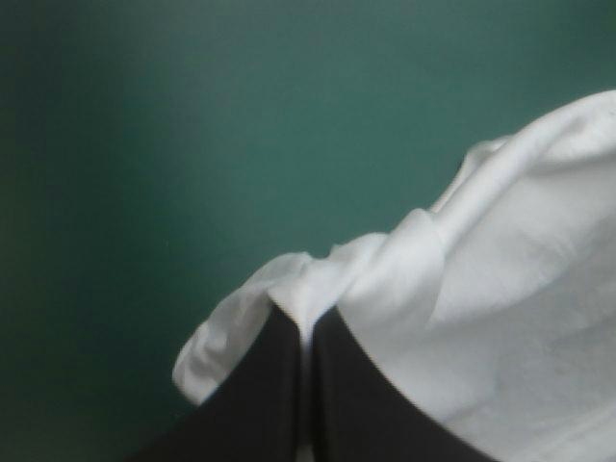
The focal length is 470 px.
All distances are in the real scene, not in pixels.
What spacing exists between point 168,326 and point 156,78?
8.88 inches

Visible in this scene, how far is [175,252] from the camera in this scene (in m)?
0.387

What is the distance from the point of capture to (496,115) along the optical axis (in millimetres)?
457

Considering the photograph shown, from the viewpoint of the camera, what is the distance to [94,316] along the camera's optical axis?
0.366 metres

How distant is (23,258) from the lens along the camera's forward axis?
37.7 cm

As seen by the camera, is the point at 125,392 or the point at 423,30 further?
the point at 423,30

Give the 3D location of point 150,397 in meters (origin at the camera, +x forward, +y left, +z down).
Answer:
(0.350, 0.112, 0.139)

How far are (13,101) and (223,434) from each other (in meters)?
0.449

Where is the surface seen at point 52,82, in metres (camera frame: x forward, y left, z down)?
(0.431, 0.225, -0.112)

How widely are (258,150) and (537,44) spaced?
1.009 ft

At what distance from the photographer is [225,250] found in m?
0.391

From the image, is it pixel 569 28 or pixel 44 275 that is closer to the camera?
pixel 44 275

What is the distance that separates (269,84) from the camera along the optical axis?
44.9 centimetres

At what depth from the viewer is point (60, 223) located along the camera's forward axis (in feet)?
1.275

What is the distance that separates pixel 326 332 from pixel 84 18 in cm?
46.5

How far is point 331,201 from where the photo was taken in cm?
41.4

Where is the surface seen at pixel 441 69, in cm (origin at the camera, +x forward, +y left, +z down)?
(47.0, -13.5, -13.5)

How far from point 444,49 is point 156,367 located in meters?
0.392

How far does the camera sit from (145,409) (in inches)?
13.65

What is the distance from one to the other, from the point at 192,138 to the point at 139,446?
9.67 inches
